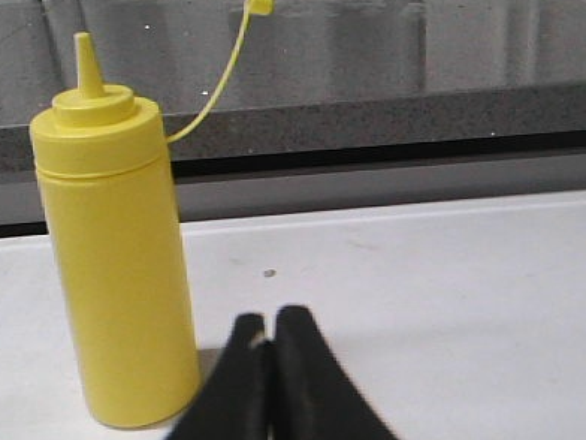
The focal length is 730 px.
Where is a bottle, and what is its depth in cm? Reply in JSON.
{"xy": [102, 157], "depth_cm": 32.5}
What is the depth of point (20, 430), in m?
0.393
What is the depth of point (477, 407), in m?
0.380
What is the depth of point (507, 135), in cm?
57.0
